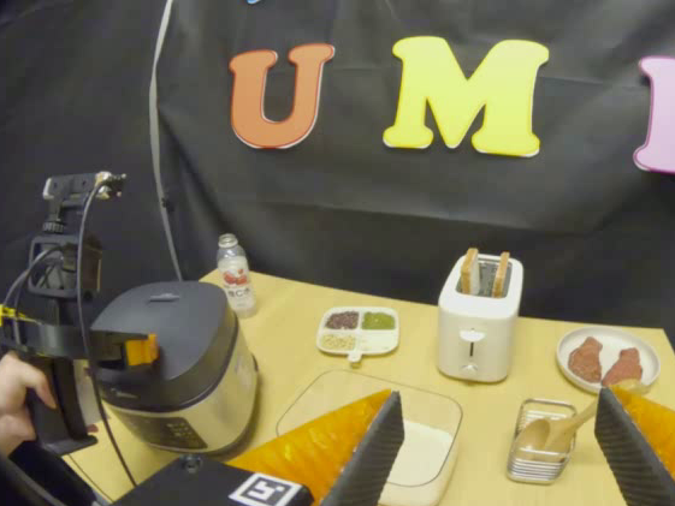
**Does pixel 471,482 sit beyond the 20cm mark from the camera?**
Yes.

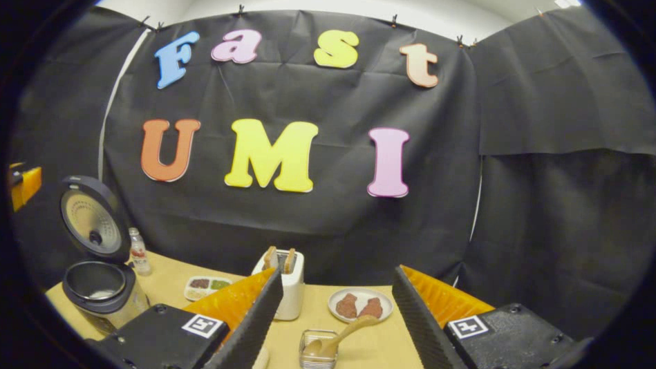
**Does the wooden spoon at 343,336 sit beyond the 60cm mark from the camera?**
No.

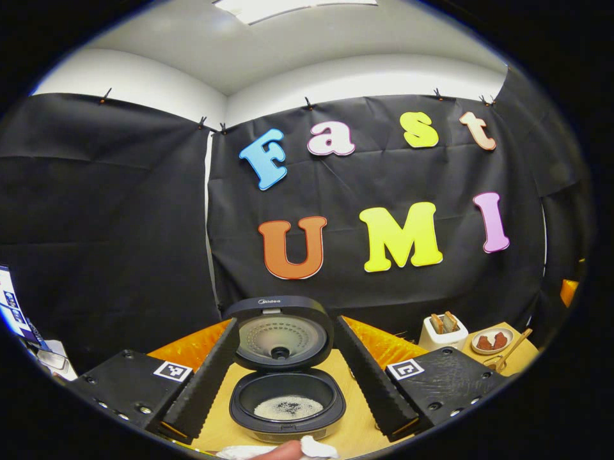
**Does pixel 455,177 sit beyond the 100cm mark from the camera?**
No.

